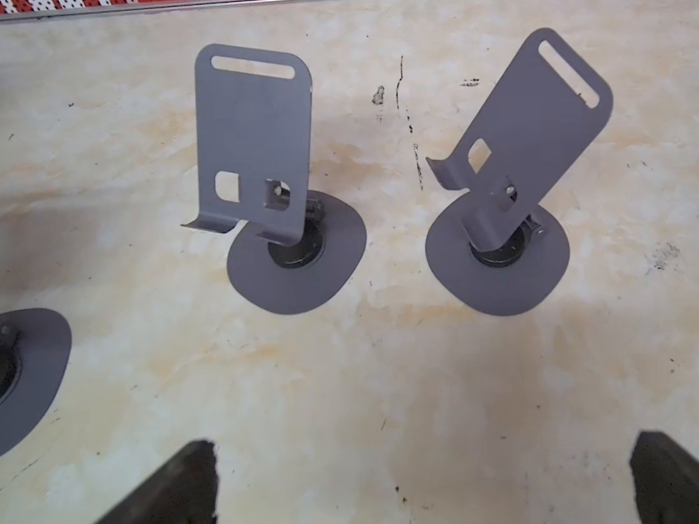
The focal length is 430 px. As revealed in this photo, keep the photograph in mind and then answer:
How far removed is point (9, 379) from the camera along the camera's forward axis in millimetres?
273

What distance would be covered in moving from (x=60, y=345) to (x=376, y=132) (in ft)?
0.75

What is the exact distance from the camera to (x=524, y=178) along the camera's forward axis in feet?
0.59

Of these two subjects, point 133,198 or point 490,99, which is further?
point 133,198

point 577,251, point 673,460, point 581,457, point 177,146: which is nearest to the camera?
point 673,460

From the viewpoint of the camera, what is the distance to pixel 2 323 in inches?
11.17

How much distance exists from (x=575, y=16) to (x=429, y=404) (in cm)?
34.9

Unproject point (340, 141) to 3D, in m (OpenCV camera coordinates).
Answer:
(-0.004, -0.085, 0.323)

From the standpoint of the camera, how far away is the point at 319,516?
8.16 inches

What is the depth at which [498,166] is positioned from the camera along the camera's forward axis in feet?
0.64

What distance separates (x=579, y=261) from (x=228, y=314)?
8.20 inches

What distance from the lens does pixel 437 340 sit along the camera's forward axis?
234 mm

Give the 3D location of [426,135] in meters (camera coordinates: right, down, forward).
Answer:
(0.059, -0.088, 0.310)

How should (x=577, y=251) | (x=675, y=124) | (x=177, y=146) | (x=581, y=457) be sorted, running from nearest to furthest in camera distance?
(x=581, y=457)
(x=577, y=251)
(x=675, y=124)
(x=177, y=146)

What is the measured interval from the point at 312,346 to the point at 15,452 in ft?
0.49

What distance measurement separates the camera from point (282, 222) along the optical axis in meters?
0.22

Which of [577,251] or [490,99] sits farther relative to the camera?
[577,251]

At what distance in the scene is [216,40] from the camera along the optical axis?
0.42 m

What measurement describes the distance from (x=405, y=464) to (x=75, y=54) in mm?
459

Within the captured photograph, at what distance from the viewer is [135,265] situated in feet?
0.99

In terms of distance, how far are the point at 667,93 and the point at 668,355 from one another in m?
0.20

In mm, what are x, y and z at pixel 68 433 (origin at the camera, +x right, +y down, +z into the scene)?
(-137, 79, 254)

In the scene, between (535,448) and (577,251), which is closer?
(535,448)
